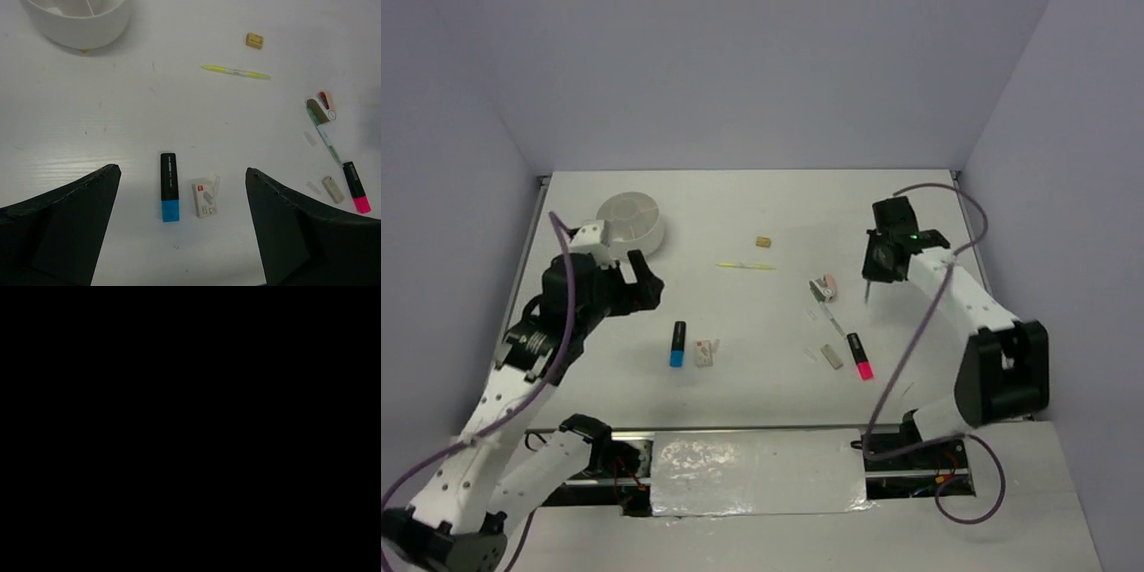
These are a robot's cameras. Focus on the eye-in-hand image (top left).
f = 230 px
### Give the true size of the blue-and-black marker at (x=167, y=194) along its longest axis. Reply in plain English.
Roughly 10.4 cm.

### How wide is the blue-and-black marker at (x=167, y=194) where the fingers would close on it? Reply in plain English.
2.5 cm, roughly.

